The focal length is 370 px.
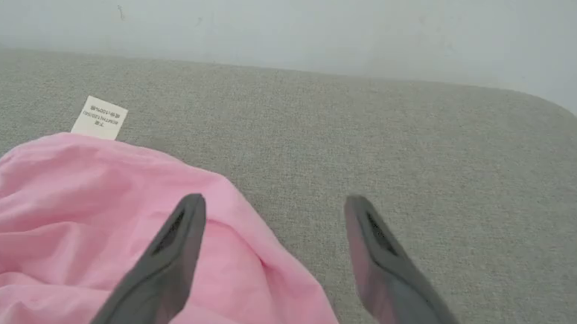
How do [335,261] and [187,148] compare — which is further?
[187,148]

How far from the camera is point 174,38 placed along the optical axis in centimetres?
51.7

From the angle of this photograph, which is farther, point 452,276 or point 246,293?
point 452,276

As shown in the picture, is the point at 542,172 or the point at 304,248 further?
the point at 542,172

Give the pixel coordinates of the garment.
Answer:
(99, 279)

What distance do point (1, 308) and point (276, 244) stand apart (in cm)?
12.9

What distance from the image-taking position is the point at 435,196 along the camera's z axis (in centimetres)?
27.6

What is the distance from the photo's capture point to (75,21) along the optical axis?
19.82 inches

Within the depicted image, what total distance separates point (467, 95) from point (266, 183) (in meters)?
0.267

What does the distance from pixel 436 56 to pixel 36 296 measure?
1.720ft

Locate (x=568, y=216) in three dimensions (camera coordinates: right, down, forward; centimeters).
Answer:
(21.1, 4.1, 28.2)

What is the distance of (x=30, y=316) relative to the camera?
0.151 meters

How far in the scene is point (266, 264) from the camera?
0.195 m

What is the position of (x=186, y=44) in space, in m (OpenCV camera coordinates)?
(-0.148, -0.168, 0.523)

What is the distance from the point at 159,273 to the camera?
82mm

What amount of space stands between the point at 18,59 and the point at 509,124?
51.1 centimetres

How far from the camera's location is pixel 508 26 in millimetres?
482

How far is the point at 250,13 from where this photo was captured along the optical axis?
48.6 centimetres
